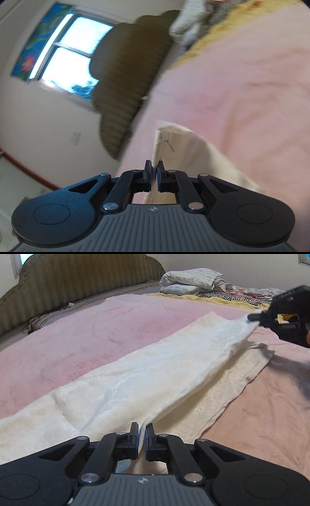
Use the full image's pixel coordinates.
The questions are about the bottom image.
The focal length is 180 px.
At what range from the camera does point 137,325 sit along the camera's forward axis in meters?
0.473

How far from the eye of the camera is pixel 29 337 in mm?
554

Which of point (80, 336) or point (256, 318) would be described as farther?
point (80, 336)

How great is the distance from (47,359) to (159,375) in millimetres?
312

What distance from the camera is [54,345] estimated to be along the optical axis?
1.434 ft

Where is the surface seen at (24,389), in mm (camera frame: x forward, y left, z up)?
(279, 257, -17)

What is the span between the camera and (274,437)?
16.0cm

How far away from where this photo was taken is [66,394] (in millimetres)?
233

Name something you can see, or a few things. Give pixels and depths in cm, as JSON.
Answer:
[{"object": "pink bed", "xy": [37, 354], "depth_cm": 40.9}]

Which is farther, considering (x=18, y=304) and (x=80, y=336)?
(x=18, y=304)

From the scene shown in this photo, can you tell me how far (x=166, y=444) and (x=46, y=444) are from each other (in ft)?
0.522

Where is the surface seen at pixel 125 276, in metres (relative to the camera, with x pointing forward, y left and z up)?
(1.647, 0.305, 1.114)

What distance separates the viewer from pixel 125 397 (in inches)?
7.19

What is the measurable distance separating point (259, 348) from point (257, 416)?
0.187 m

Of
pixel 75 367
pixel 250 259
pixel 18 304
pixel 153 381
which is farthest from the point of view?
pixel 250 259

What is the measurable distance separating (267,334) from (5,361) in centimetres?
75.9

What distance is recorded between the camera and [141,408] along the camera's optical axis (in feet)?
0.556

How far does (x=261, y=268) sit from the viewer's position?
1.317 meters
